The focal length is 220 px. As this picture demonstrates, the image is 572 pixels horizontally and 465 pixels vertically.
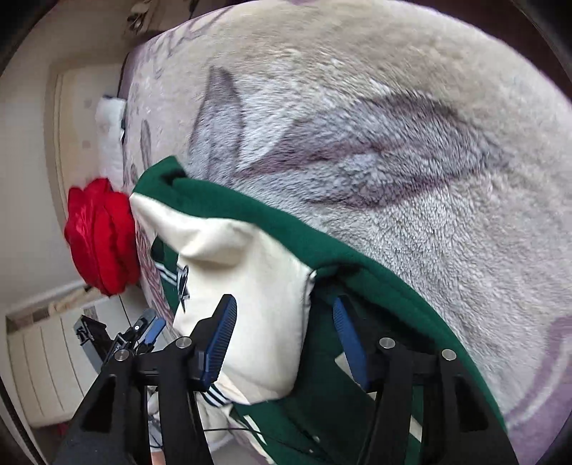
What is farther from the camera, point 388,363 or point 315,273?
point 315,273

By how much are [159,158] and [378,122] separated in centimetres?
48.5

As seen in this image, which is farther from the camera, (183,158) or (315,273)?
(183,158)

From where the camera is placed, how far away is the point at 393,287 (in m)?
0.133

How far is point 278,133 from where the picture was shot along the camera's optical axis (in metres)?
0.187

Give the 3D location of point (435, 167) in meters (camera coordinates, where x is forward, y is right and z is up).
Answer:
(0.108, 0.092, 0.046)

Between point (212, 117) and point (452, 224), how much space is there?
0.952 ft

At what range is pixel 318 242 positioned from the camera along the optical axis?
0.540ft

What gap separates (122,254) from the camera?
2.842 feet

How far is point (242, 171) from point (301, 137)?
8.8 cm

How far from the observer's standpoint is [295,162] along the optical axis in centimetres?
18.4

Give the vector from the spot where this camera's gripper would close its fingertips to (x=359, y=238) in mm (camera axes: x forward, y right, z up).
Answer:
(34, 55, 38)

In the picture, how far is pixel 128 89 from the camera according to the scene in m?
0.653

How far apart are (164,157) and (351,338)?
0.481 metres

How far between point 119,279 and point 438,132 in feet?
4.239

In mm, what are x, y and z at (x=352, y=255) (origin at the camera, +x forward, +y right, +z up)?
(149, 46, -10)

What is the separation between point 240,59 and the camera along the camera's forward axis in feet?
0.601

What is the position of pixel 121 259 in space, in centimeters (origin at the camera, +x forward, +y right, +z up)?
(87.8, -82.9, -9.3)

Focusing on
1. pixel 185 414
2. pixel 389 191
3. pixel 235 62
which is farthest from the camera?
pixel 235 62

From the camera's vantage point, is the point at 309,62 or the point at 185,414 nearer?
the point at 185,414

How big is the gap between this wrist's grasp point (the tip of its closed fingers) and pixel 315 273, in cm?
4.2

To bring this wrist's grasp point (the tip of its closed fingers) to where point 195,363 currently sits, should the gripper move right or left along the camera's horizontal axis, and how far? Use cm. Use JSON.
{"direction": "left", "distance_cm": 3.5}

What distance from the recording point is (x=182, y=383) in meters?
0.054

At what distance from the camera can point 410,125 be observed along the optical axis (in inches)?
4.36

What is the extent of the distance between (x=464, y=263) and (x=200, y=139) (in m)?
0.338

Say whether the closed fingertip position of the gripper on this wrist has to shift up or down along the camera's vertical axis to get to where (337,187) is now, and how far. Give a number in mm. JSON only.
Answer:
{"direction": "up", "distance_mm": 78}

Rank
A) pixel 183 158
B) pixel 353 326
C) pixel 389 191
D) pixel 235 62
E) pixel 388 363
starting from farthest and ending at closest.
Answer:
1. pixel 183 158
2. pixel 235 62
3. pixel 389 191
4. pixel 353 326
5. pixel 388 363
